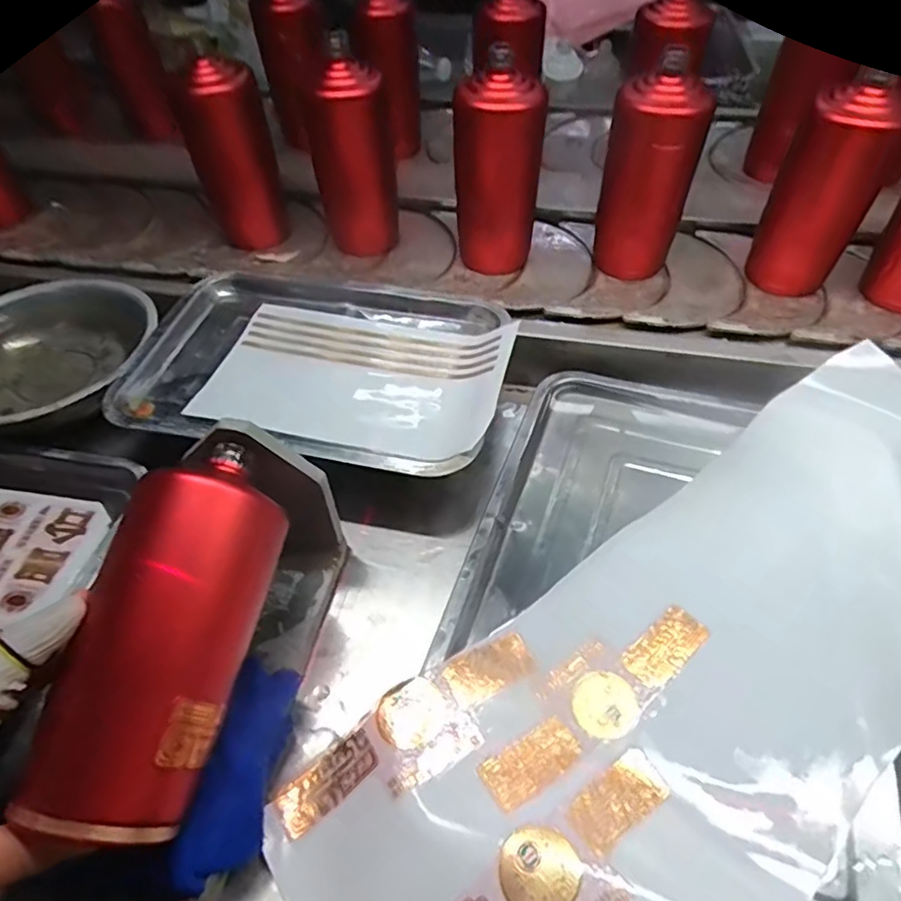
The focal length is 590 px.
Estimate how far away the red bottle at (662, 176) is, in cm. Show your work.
Opposite edges: (681, 47), (615, 279)
Physical size ≈ 23.3 cm
Size in the image = √((681 − 615)² + (279 − 47)²) = 241 px
Depth = focal length × physical size / size in the image = 590 × 23.3 / 241 = 57.0 cm
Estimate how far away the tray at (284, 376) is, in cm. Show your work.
Opposite edges: (148, 339), (497, 397)
Physical size ≈ 30.8 cm
Size in the image = √((497 − 148)² + (397 − 339)²) = 354 px
Depth = focal length × physical size / size in the image = 590 × 30.8 / 354 = 51.3 cm
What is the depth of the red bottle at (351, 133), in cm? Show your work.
Opposite edges: (338, 36), (365, 257)
Physical size ≈ 23.2 cm
Size in the image = √((365 − 338)² + (257 − 36)²) = 223 px
Depth = focal length × physical size / size in the image = 590 × 23.2 / 223 = 61.4 cm
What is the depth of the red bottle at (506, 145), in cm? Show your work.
Opposite edges: (500, 42), (500, 275)
Physical size ≈ 23.3 cm
Size in the image = 275 − 42 = 233 px
Depth = focal length × physical size / size in the image = 590 × 23.3 / 233 = 59.0 cm
